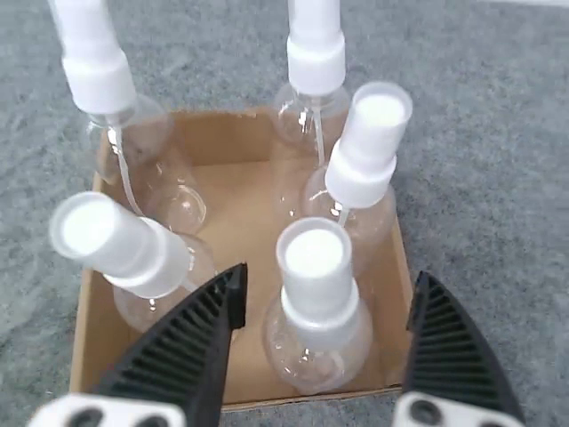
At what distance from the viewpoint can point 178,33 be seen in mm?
375

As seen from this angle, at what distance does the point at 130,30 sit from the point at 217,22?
8.1 centimetres

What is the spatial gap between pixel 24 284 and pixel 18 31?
0.238m

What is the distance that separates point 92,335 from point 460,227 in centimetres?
22.9

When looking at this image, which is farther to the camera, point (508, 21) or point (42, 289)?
point (508, 21)

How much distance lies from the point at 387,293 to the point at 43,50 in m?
0.340

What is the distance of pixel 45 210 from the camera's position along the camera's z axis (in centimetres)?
27.4

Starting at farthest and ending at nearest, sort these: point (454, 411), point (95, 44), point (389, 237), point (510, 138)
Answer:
1. point (510, 138)
2. point (389, 237)
3. point (95, 44)
4. point (454, 411)

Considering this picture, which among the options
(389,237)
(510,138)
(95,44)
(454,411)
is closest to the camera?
(454,411)

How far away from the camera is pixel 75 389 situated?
176mm

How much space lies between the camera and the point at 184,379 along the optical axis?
0.289 feet

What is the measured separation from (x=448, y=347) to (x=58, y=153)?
0.293m

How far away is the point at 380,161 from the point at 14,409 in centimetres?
23.5

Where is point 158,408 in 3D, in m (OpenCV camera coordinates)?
(-0.023, 0.037, 0.076)

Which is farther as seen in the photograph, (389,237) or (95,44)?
(389,237)

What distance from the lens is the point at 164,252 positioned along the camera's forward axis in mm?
121

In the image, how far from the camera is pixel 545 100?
0.317 meters

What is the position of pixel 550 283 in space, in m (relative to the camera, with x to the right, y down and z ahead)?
(0.167, 0.044, 0.251)

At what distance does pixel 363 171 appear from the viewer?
0.152 meters

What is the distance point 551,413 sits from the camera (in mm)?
216

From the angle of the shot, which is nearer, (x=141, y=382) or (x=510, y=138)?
(x=141, y=382)

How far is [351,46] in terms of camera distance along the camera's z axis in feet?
1.197

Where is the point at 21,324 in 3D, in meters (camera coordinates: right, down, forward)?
(-0.155, 0.067, 0.242)
